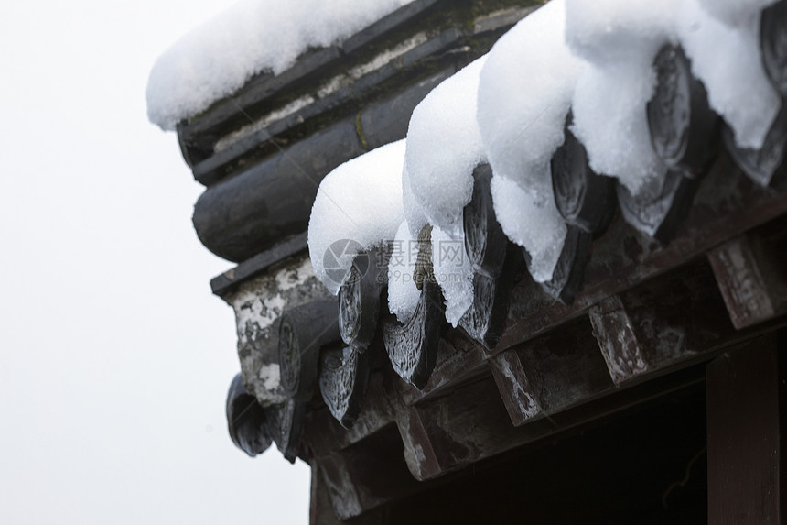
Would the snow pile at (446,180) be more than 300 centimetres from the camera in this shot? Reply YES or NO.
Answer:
NO.
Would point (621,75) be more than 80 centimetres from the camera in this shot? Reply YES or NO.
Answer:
YES.
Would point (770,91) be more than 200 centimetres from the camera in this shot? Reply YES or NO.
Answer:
NO.
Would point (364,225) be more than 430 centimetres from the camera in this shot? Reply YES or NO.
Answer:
NO.
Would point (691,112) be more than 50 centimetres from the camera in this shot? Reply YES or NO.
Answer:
YES.
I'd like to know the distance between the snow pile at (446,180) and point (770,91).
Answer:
0.432 metres.
